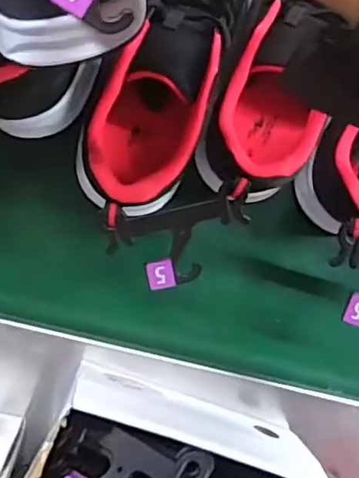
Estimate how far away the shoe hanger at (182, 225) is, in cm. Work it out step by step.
Endpoints: (107, 248), (249, 190)
Real size ≈ 10.7 cm
Apparent size = √((249 - 107)² + (248 - 190)²) = 153 px
Focal length ≈ 590 px
Depth = focal length × real size / apparent size = 590 × 10.7 / 153 = 41.3 cm
